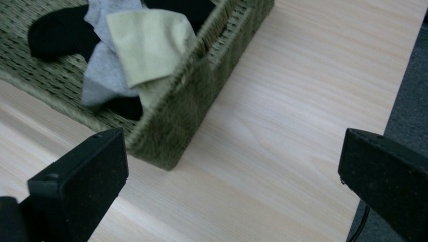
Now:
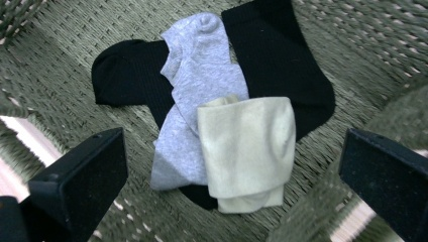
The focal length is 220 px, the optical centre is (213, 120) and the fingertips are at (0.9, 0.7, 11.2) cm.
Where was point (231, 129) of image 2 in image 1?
[135, 30]
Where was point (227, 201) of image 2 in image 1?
[145, 91]
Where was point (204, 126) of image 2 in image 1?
[112, 27]
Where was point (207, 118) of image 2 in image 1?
[113, 21]
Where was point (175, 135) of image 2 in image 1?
[98, 58]
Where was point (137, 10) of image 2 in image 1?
out of view
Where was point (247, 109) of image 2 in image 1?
[146, 16]
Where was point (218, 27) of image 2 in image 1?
out of view
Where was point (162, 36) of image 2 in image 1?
[87, 1]
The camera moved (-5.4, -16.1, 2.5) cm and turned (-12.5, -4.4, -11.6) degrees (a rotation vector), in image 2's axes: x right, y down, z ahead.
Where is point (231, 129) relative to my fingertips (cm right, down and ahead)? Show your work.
Same point in image 1: (135, 30)
Lens distortion: small
With the camera's turn undone = (135, 30) rotated by (12.5, 4.4, 11.6) degrees = (171, -44)
Shift in y = -44 - 129 = -173 px
Pixels from centre = -44 - 120 = -164 px
Depth = (focal length * move down - pixels from centre * move ahead) / shift = (220 * (-16.1) - (-164) * 2.5) / (-173) = (-3542 - (-410)) / (-173) = -3132 / (-173) = 18.1 cm
Right of the camera = (x - centre x) * depth / focal length = (231 - 213) * 18.1 / 220 = 1.5 cm
Down from the camera = (y - centre y) * depth / focal length = (129 - 120) * 18.1 / 220 = 0.7 cm
Offset = (right, down, depth) - fingertips = (1.5, 0.7, 18.1) - (0.9, 0.7, 11.2) = (0.6, 0.0, 6.9) cm
Between the fingers? no
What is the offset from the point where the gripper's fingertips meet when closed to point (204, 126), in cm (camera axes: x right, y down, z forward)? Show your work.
Same point in image 1: (112, 27)
Lens distortion: small
With the camera's turn undone = (112, 27) rotated by (12.5, 4.4, 11.6) degrees = (147, -52)
Shift in y = -52 - 126 = -178 px
Pixels from centre = -52 - 120 = -172 px
Depth = (focal length * move down - pixels from centre * move ahead) / shift = (220 * (-16.1) - (-172) * 2.5) / (-178) = (-3542 - (-430)) / (-178) = -3112 / (-178) = 17.5 cm
Right of the camera = (x - centre x) * depth / focal length = (204 - 213) * 17.5 / 220 = -0.7 cm
Down from the camera = (y - centre y) * depth / focal length = (126 - 120) * 17.5 / 220 = 0.5 cm
Offset = (right, down, depth) - fingertips = (-0.7, 0.5, 17.5) - (0.9, 0.7, 11.2) = (-1.6, -0.2, 6.3) cm
Between the fingers? no
